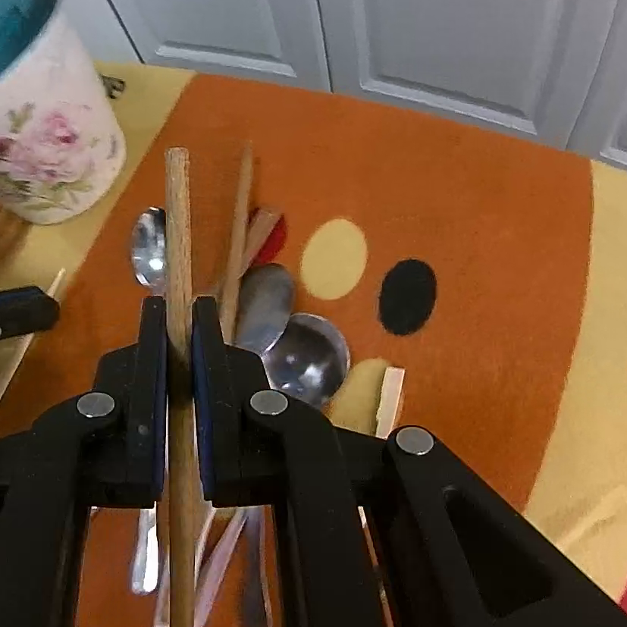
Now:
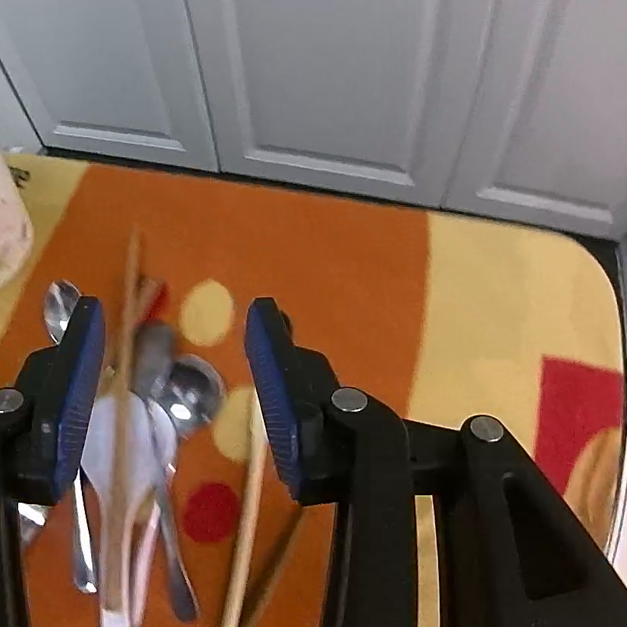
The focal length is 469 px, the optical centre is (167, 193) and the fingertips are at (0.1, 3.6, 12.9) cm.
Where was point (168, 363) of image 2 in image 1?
[283, 320]
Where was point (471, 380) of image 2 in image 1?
out of view
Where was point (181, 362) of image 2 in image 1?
[299, 320]
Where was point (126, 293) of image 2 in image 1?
[236, 223]
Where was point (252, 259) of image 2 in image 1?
[389, 197]
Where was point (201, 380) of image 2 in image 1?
[322, 345]
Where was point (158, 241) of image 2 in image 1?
[275, 166]
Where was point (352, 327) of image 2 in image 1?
[503, 292]
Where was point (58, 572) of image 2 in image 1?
[114, 568]
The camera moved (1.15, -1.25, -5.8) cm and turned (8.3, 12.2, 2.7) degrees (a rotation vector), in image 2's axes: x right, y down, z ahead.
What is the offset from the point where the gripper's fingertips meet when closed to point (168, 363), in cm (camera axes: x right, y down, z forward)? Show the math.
In image 1: (283, 320)
Lens distortion: too large to triangulate
Depth by eye ~ 25.1 cm
Right of the camera ~ 0.1 cm
Down from the camera ~ 9.5 cm
Offset = (right, down, depth) - fingertips = (0.1, 9.5, 25.1) - (0.1, 3.6, 12.9) = (0.0, 5.9, 12.2) cm
Would the fingertips close on that exact spot? no
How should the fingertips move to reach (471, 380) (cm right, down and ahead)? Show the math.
In image 1: out of view, so can't triangulate
Depth by eye ~ 20.4 cm
Right of the camera ~ 16.9 cm
Down from the camera ~ 10.4 cm
Offset = (right, down, depth) - fingertips = (16.9, 10.4, 20.4) - (0.1, 3.6, 12.9) = (16.8, 6.8, 7.5) cm
Would the fingertips close on that exact spot? no
